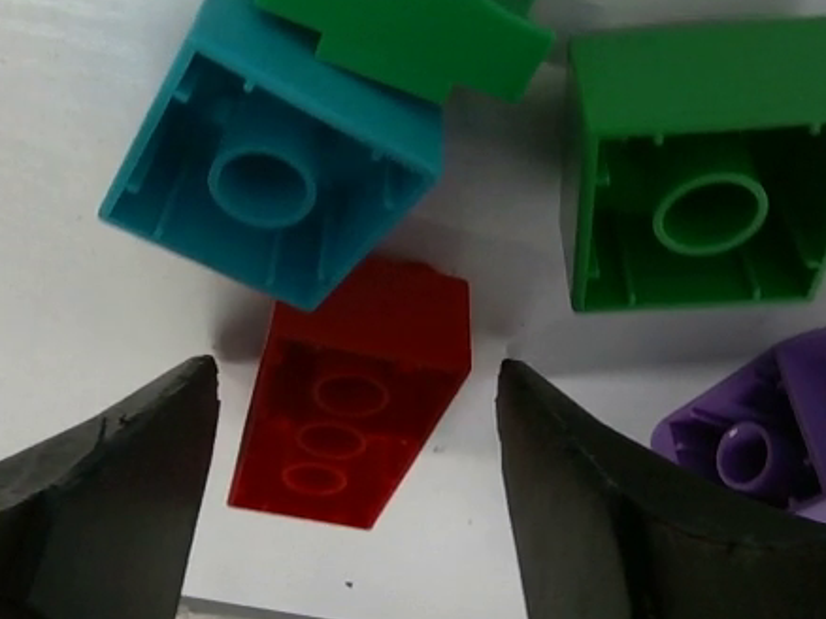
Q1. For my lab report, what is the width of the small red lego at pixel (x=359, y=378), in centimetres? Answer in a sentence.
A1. A grasp on the small red lego at pixel (x=359, y=378) requires a jaw opening of about 3.2 centimetres.

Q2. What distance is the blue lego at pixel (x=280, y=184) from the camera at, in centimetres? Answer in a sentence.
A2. The depth of the blue lego at pixel (x=280, y=184) is 9.5 centimetres.

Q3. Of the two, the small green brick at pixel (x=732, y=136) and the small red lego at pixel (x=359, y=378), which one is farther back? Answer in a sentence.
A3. Given the small green brick at pixel (x=732, y=136) and the small red lego at pixel (x=359, y=378), the farther one from the lens is the small red lego.

